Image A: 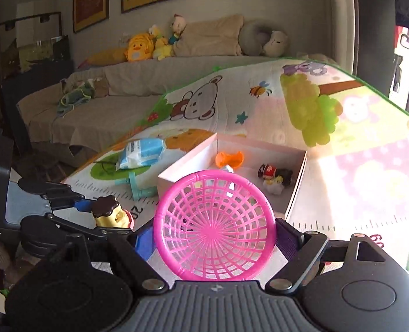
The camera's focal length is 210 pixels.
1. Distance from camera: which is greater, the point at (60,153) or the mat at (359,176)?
point at (60,153)
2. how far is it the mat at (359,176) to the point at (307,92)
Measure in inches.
11.6
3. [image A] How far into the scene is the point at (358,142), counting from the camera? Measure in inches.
16.2
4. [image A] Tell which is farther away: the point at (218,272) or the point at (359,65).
point at (359,65)
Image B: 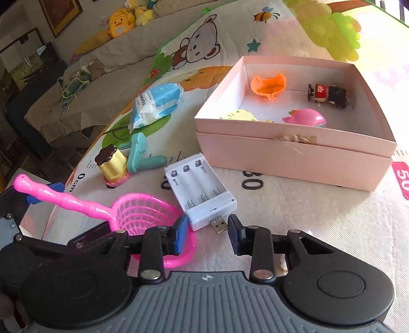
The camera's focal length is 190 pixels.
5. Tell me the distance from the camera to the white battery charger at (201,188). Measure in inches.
6.4
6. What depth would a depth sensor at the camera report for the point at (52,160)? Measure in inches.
49.4
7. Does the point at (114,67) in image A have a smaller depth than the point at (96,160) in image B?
No
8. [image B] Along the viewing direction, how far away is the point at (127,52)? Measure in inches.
47.3
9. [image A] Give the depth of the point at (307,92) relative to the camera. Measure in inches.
21.3
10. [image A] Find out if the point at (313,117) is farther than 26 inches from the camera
No
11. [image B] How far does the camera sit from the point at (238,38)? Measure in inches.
18.5
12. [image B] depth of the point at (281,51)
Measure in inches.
15.3
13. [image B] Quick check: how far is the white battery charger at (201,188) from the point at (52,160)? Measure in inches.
68.5
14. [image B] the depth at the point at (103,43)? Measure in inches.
47.8
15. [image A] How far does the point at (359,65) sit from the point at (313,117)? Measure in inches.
22.6
